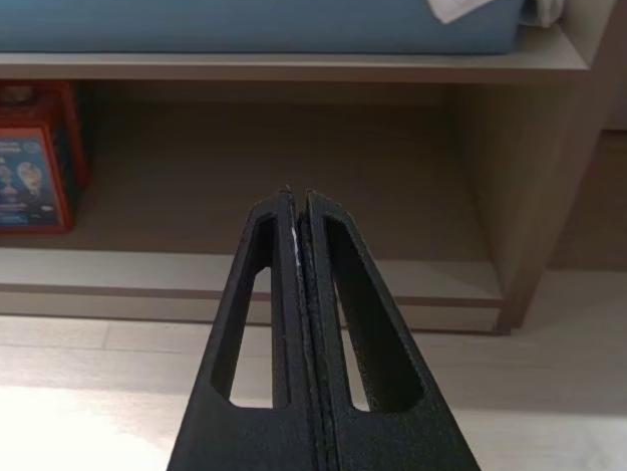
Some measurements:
> Estimate depth: pixel x=38, y=262. In cm, please. Format: JSON
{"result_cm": 93.7}
> Compare the depth of pixel x=223, y=69 and pixel x=600, y=197. Which is farther? Format: JSON
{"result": "pixel x=600, y=197"}
> please estimate depth for pixel x=201, y=330
In cm, please. Format: JSON
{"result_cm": 93.8}
